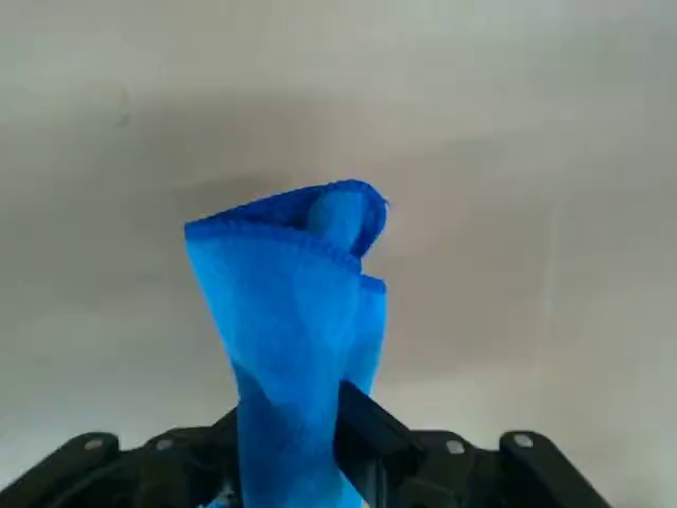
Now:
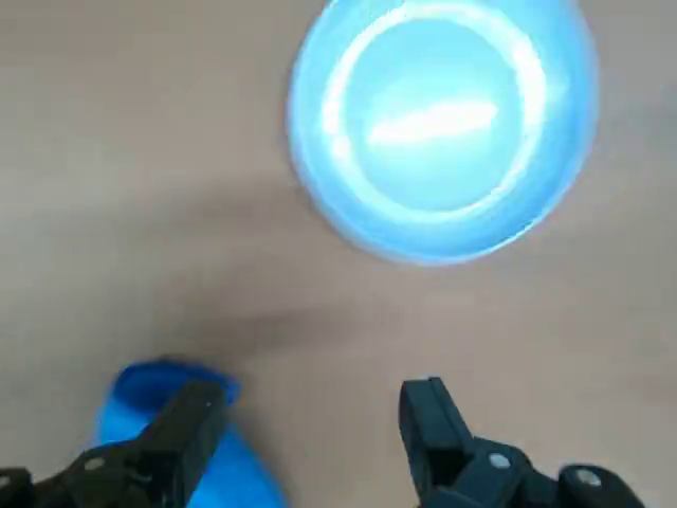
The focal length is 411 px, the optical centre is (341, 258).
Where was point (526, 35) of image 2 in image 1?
out of view
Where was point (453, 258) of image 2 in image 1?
out of view
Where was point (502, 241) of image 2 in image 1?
out of view
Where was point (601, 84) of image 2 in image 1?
out of view
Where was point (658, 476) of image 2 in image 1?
out of view
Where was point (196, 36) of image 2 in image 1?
out of view
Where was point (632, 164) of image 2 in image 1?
out of view
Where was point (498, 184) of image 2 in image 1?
out of view
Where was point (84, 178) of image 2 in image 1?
out of view
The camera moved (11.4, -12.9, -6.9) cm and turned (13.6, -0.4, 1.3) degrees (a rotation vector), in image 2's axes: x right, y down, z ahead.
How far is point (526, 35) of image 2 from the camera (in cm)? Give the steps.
Same point in image 1: out of view, so can't triangulate
Depth ≈ 27.3 cm
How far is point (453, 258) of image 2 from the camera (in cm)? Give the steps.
Same point in image 1: out of view, so can't triangulate
Depth ≈ 28.9 cm
